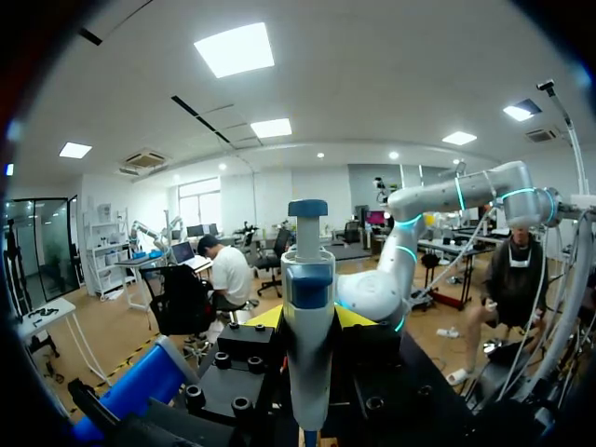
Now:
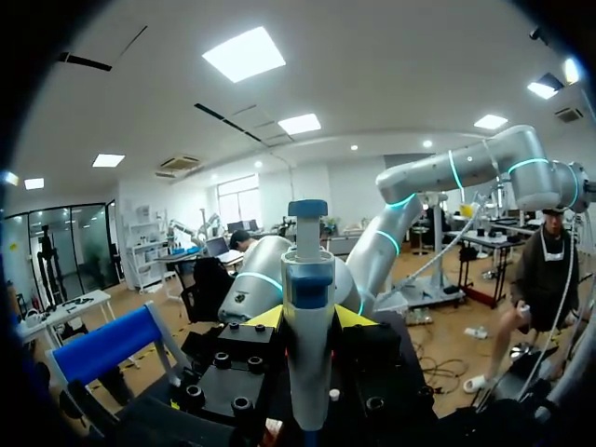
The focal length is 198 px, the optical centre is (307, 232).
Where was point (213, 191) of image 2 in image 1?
[174, 192]
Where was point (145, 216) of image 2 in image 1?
[106, 215]
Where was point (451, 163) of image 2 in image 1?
[457, 189]
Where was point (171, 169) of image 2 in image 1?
[136, 165]
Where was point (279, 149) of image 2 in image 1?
[246, 152]
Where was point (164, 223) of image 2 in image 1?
[124, 223]
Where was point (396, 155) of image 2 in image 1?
[360, 165]
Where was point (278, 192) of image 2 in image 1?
[240, 196]
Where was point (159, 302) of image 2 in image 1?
[121, 310]
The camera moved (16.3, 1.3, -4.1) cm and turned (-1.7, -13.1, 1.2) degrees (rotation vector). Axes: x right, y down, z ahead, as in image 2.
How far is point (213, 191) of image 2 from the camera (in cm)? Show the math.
Same point in image 1: (174, 192)
Lens distortion: too large to triangulate
Estimated depth ≈ 562.7 cm
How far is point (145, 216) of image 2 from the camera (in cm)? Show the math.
Same point in image 1: (106, 215)
Lens distortion: too large to triangulate
Estimated depth ≈ 340.2 cm
